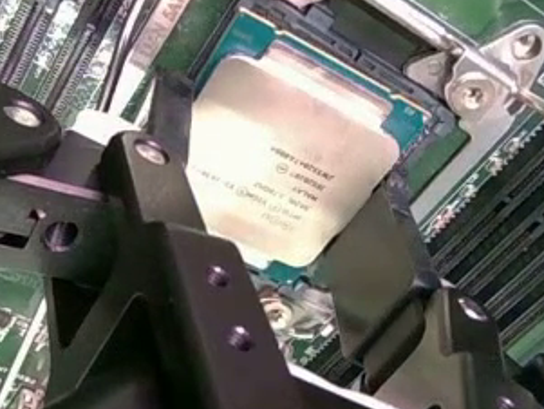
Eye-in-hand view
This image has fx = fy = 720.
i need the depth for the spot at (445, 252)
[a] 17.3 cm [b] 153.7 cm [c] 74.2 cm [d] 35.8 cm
[a] 17.3 cm
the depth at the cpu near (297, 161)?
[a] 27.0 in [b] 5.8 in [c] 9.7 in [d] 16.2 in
[b] 5.8 in
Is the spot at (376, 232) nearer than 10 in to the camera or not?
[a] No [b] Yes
[b] Yes
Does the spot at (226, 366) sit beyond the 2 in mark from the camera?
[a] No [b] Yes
[b] Yes
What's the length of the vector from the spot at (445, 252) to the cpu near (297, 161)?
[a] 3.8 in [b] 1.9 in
[b] 1.9 in
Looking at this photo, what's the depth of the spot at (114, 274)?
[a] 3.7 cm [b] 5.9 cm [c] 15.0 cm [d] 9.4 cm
[d] 9.4 cm
